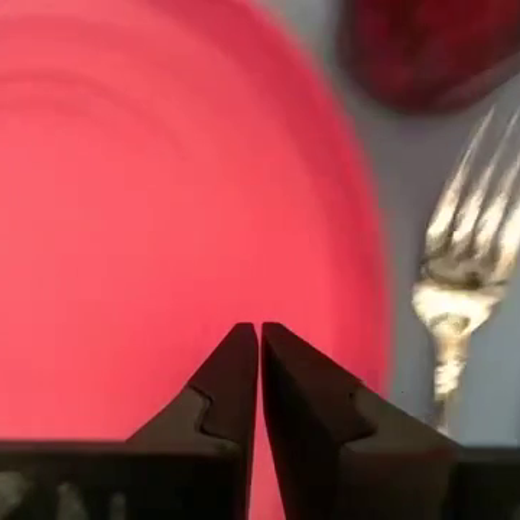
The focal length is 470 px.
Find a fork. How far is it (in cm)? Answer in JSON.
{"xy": [462, 252], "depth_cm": 14.7}
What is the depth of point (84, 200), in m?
0.166
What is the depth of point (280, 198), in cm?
15.8
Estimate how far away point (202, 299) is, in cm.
15.8
